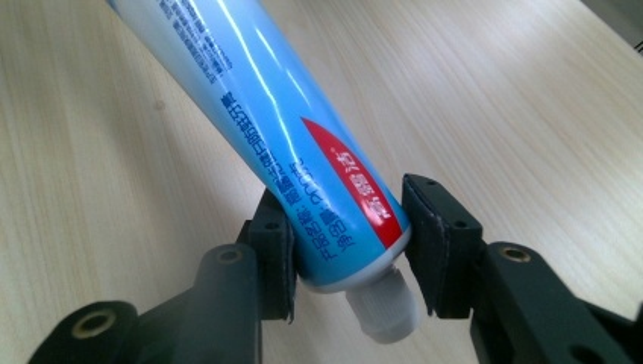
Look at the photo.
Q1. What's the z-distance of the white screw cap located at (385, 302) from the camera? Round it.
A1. Approximately 0.09 m.

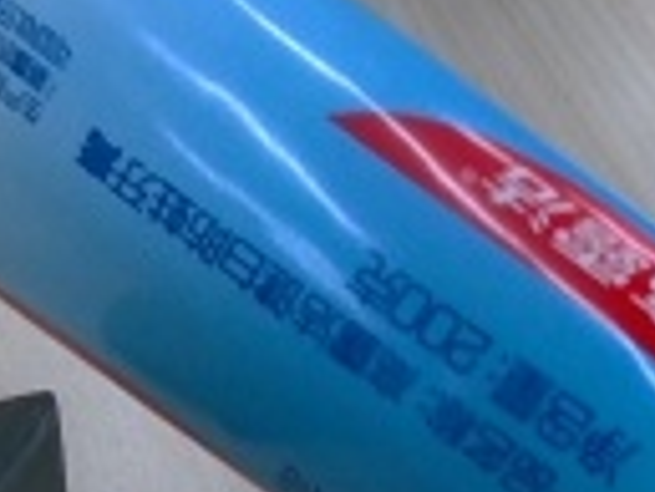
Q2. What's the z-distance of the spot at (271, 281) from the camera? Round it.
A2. Approximately 0.09 m.

